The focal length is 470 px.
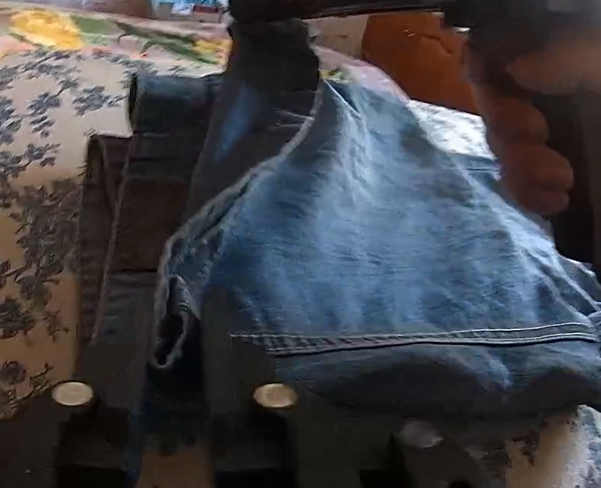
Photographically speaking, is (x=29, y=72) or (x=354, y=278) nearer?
(x=354, y=278)

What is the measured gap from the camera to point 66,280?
0.200 metres

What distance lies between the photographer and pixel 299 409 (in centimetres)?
7.7

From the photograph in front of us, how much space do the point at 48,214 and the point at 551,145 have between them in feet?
0.805

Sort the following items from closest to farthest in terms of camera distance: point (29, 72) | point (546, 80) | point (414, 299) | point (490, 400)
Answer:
1. point (546, 80)
2. point (490, 400)
3. point (414, 299)
4. point (29, 72)

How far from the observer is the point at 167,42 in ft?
3.826

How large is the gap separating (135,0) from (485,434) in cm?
206.9

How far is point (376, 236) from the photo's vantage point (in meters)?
0.252

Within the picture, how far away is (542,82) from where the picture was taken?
0.155 meters

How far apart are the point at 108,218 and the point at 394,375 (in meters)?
0.158

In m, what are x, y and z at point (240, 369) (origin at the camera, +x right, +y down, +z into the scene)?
(-0.011, 0.024, 0.088)

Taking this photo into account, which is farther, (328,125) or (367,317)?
(328,125)

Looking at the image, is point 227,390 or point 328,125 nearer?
point 227,390

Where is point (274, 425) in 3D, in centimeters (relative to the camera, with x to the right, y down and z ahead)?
(-0.3, 3.0, 7.5)

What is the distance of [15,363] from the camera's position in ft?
0.523

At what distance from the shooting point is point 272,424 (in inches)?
2.96

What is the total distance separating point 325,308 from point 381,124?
0.183 meters

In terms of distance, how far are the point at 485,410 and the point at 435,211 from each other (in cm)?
13.2

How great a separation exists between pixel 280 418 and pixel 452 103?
6.615 ft

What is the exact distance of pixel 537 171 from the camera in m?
0.174

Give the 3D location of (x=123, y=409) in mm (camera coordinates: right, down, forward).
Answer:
(-28, 28, 71)

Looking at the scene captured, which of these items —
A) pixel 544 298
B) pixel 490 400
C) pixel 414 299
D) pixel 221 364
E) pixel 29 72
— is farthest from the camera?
pixel 29 72

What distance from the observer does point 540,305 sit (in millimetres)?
250
